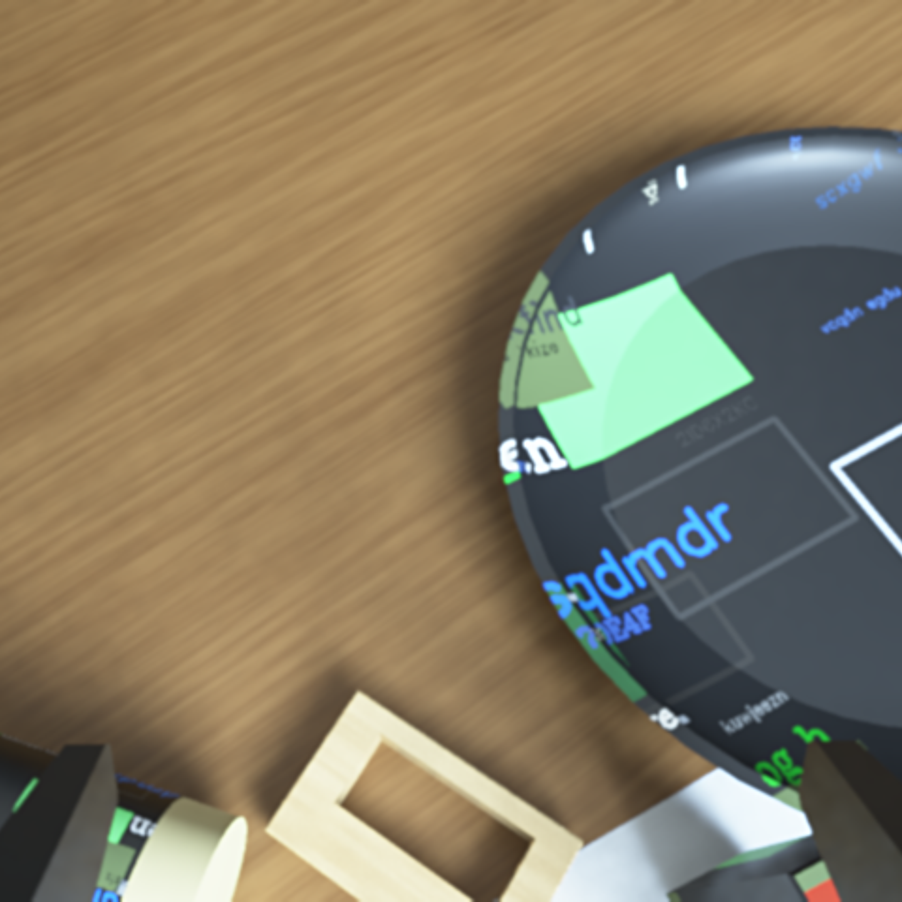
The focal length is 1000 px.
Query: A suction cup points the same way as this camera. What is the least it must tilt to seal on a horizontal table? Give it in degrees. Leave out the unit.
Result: 26
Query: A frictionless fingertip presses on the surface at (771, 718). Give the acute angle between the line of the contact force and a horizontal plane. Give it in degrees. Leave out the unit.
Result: 63
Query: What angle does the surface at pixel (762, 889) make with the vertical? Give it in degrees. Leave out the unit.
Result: 0
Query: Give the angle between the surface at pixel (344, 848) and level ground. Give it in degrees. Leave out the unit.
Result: 0
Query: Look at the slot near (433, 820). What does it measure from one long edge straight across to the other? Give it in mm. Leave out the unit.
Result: 21
